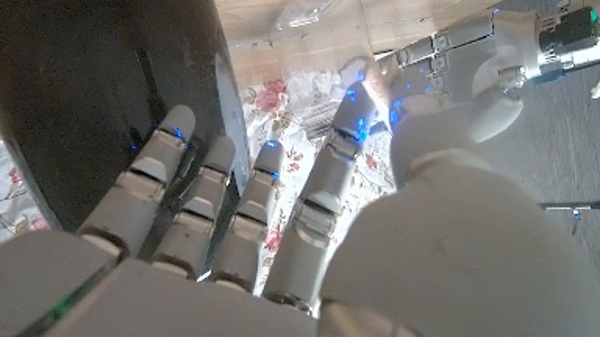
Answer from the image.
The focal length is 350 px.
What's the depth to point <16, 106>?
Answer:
182 mm
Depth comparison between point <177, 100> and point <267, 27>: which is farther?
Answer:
point <267, 27>
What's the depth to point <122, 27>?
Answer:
183 mm
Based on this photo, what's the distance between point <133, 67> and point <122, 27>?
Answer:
19 mm
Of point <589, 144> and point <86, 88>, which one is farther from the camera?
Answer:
point <589, 144>
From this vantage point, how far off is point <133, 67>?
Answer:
186 mm
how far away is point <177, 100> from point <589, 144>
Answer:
2038 mm
